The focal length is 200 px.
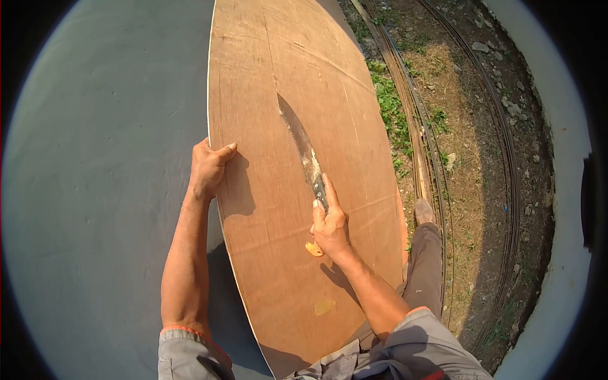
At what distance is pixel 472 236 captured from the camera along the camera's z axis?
803 mm

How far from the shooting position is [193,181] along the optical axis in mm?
304

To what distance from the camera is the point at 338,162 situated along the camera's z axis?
64.0 cm

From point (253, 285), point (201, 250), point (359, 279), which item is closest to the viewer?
point (201, 250)

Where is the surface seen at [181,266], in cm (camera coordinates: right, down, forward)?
(-18.6, 10.3, 25.7)

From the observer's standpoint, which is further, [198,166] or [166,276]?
[198,166]

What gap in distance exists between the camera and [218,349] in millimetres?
236

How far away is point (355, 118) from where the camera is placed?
770 mm

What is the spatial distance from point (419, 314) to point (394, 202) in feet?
2.75

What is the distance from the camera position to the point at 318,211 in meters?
0.39

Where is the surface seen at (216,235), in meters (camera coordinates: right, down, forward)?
(-0.184, 0.076, 0.405)

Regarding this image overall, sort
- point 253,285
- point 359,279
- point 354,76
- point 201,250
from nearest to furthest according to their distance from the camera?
point 201,250 → point 359,279 → point 253,285 → point 354,76

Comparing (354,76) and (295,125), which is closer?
(295,125)

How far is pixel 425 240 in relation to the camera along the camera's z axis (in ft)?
2.57

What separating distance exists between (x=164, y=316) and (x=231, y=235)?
0.679 feet

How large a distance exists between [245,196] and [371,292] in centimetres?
31.7

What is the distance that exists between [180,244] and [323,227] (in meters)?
0.26

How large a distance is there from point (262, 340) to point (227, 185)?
368 mm

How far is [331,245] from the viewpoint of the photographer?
0.36 m

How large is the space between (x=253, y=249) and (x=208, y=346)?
222 mm

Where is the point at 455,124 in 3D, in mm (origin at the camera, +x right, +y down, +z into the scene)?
(899, -443, 780)

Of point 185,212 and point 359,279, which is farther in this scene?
point 359,279

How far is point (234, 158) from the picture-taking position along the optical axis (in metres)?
0.38
